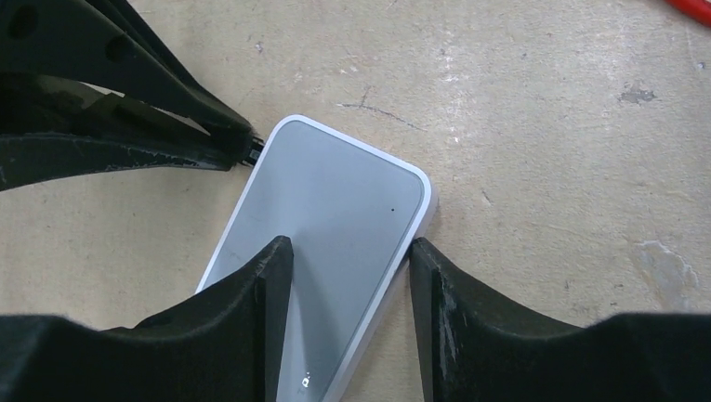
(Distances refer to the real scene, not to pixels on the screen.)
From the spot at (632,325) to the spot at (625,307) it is 12.7 cm.
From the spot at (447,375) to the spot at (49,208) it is 24.2 cm.
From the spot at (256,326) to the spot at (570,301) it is 11.1 cm.
